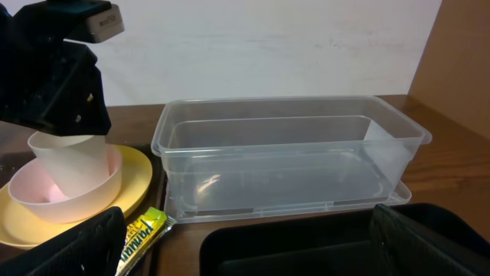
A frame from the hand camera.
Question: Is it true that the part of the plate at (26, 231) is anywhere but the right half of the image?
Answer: yes

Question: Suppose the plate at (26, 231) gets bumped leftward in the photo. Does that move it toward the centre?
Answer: no

